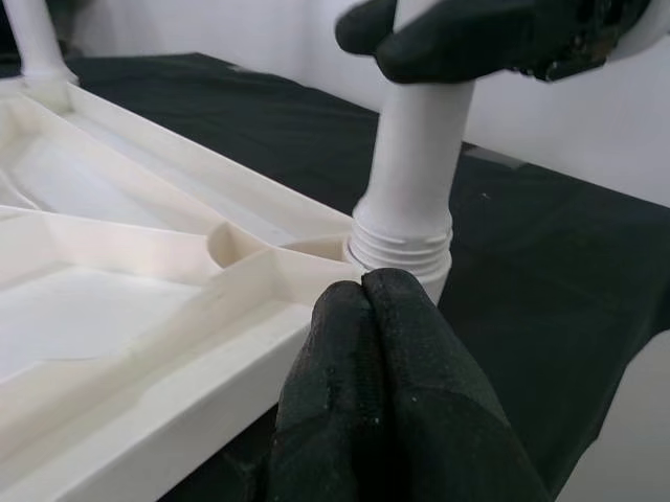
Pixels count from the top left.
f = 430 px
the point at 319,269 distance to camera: 19.2 centimetres.
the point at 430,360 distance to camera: 6.3 centimetres.
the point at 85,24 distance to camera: 91.4 centimetres.
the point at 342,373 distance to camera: 6.1 centimetres.
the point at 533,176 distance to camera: 45.0 centimetres.
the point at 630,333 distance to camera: 25.4 centimetres.
